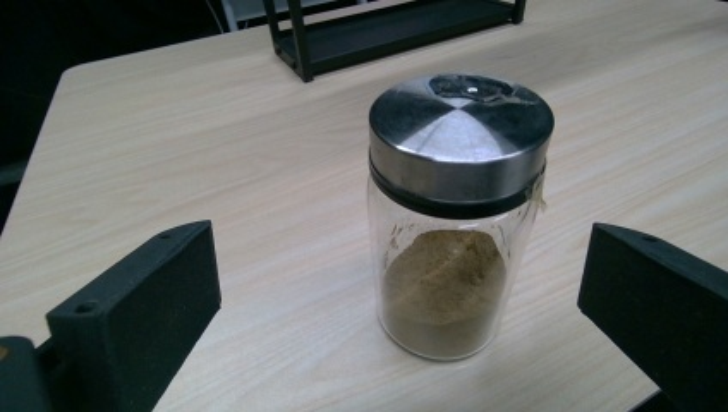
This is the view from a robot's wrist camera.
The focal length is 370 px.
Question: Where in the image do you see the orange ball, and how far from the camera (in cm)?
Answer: This image doesn't seem to have an orange ball in it.

